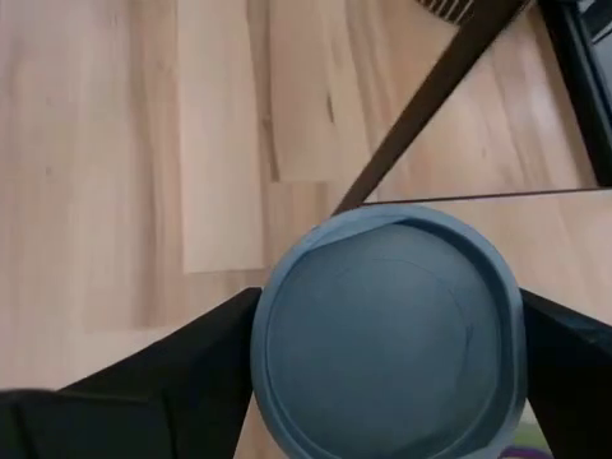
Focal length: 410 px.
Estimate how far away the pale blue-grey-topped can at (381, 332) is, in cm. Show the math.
Real size ≈ 6.0 cm
Edges: (253, 332), (523, 332)
Size in the image = 523 - 253 = 270 px
Depth = focal length * real size / size in the image = 410 * 6.0 / 270 = 9.1 cm
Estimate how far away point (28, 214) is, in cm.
20.1
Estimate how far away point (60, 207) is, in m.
0.206
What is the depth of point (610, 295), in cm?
22.1
